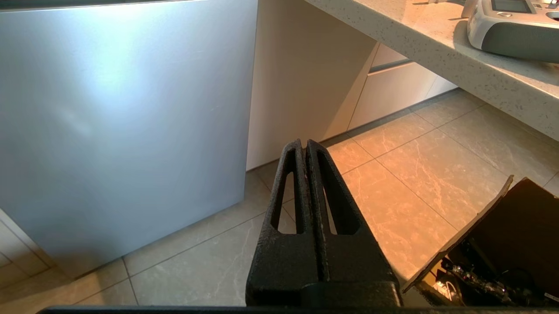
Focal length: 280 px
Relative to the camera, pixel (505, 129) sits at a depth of 1.68 m.
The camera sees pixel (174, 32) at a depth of 0.56 m.
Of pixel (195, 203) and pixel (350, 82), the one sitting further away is pixel (350, 82).
